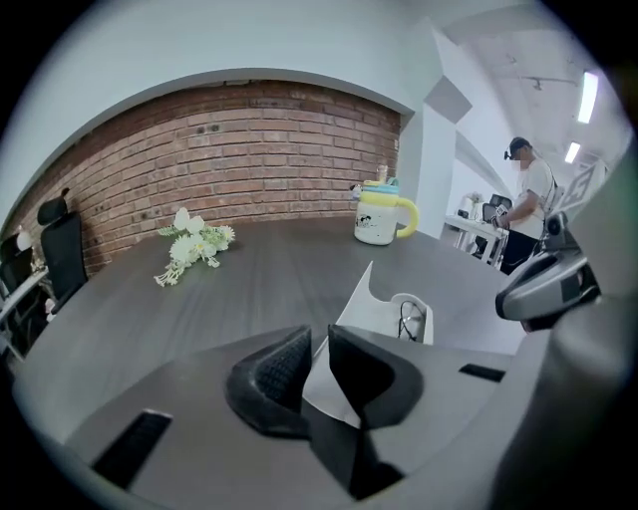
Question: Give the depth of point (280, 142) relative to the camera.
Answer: 609 mm

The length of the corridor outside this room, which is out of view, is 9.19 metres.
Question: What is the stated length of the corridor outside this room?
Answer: The stated length of the corridor is 9.19 metres.

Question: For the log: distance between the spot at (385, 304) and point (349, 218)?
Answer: 547 mm

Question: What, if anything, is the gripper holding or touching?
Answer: The gripper appears to be holding or touching a white, curved object between its fingers.

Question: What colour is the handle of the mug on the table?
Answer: The handle of the mug is yellow.

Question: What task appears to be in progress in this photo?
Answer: Handling an object on a table

